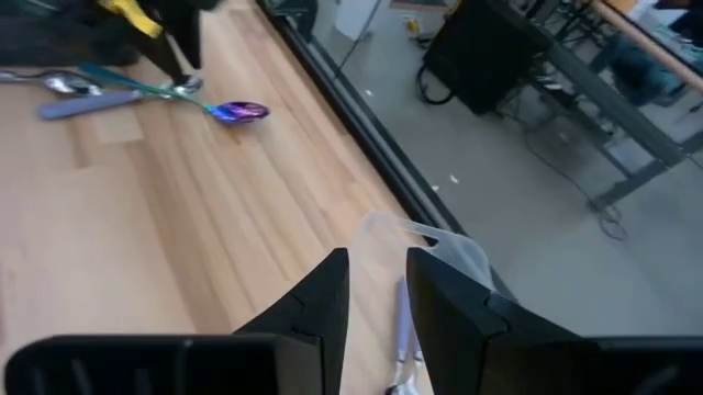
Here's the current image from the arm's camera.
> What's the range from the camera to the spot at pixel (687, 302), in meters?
2.185 meters
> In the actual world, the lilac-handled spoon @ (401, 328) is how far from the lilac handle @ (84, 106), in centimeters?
40.3 centimeters
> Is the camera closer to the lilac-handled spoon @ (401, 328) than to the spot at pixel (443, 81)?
Yes
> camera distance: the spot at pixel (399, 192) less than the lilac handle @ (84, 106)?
No
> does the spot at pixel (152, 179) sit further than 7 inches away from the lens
Yes
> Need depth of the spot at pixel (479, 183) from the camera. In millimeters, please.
2073 millimeters
